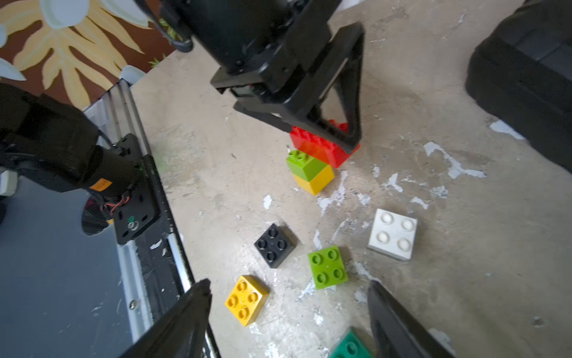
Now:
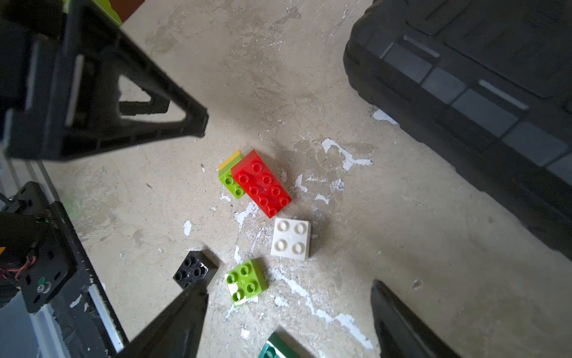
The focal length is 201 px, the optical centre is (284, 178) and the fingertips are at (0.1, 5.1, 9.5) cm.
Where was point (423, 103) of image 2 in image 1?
out of view
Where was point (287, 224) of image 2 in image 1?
[391, 218]
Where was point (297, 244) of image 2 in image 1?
[403, 240]
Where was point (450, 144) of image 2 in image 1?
out of view
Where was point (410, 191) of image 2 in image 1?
[536, 216]
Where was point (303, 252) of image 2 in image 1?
[409, 250]
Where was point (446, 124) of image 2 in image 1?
out of view
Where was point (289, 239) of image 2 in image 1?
[392, 233]
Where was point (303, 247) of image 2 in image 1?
[410, 245]
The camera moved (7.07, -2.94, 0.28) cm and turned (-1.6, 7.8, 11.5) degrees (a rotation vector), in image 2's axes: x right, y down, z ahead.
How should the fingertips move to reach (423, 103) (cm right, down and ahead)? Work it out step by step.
Same point in image 1: out of view, so can't triangulate
Depth ≈ 17.0 cm
Right of the camera ≈ 11.7 cm
Down from the camera ≈ -5.8 cm
Offset = (right, down, depth) − fingertips = (11.7, -5.8, 17.0) − (0.1, 5.1, 9.5) = (11.6, -10.9, 7.5) cm
Between the fingers? no
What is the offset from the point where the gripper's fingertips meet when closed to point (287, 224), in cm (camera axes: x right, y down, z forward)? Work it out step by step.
Same point in image 1: (391, 218)
Lens distortion: small
Corrected for the turn = (391, 218) rotated by (1.6, -7.8, -11.5) degrees = (363, 192)
Shift in x = 363 − 287 = 76 px
Pixels from centre = 363 − 284 = 79 px
Depth = (focal length × move right − pixels from centre × move ahead) ÷ shift = (201 × 7.07 − 79 × 0.28) ÷ 76 = (1421.07 − 22.12) ÷ 76 = 1398.95 ÷ 76 = 18.4 cm
Right of the camera ≈ 0.2 cm
Down from the camera ≈ 4.0 cm
Offset = (right, down, depth) − fingertips = (0.2, 4.0, 18.4) − (0.1, 5.1, 9.5) = (0.1, -1.1, 8.9) cm
Between the fingers? no
